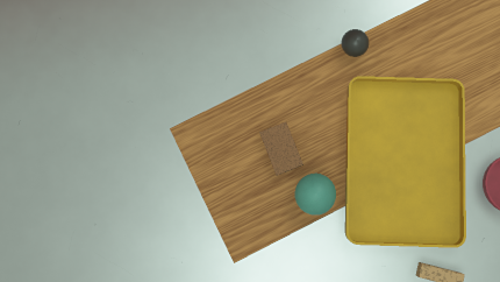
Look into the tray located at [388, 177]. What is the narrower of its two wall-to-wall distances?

Approximately 15.7 cm

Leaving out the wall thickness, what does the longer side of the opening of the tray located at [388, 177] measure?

Approximately 22.7 cm

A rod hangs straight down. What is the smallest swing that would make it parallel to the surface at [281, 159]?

Approximately 90°

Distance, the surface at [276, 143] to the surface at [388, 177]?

Approximately 16.6 cm

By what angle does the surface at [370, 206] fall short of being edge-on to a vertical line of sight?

Approximately 90°

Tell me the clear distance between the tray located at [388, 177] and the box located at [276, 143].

Approximately 6.1 cm

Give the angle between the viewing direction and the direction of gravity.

Approximately 6°

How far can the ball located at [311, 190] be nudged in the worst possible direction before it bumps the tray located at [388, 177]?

Approximately 1.6 cm

